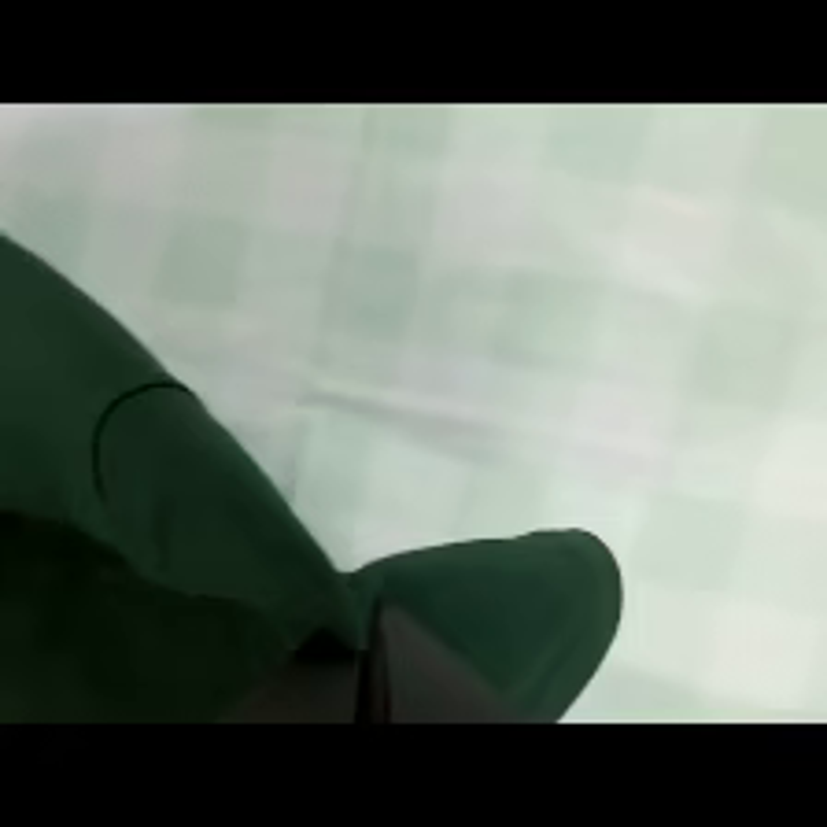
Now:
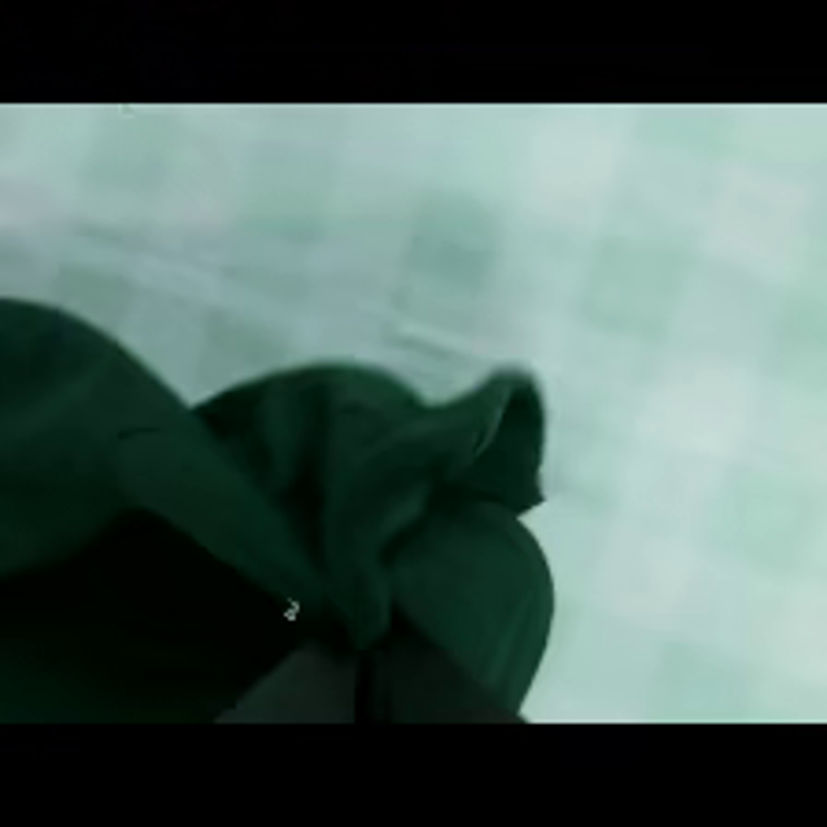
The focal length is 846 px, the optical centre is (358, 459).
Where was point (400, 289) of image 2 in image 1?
[303, 349]
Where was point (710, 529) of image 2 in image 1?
[632, 555]
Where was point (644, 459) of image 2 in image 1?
[558, 491]
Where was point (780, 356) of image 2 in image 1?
[678, 375]
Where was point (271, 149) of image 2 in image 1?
[166, 227]
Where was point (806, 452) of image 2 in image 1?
[715, 468]
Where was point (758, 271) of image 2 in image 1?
[645, 295]
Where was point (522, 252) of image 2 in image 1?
[416, 301]
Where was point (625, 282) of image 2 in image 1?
[518, 319]
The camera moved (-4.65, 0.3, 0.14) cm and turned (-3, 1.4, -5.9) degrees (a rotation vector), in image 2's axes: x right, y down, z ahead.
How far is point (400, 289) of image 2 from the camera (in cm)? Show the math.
Match in image 1: (303, 349)
Lens distortion: small
Corrected for the turn = (303, 349) rotated by (3, -1.4, 5.9) degrees = (296, 297)
Shift in x = 296 - 400 = -104 px
Pixels from centre = 296 - 358 = -62 px
Depth = (focal length × move right - pixels from centre × move ahead) / shift = (846 × (-4.65) - (-62) × 0.14) / (-104) = (-3933.9 - (-8.68)) / (-104) = -3925.22 / (-104) = 37.7 cm
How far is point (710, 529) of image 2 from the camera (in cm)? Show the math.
Match in image 1: (632, 555)
Lens distortion: small
Corrected for the turn = (632, 555) rotated by (3, -1.4, 5.9) degrees = (599, 536)
Shift in x = 599 - 710 = -111 px
Pixels from centre = 599 - 358 = 241 px
Depth = (focal length × move right - pixels from centre × move ahead) / shift = (846 × (-4.65) - 241 × 0.14) / (-111) = (-3933.9 - 33.74) / (-111) = -3967.64 / (-111) = 35.7 cm
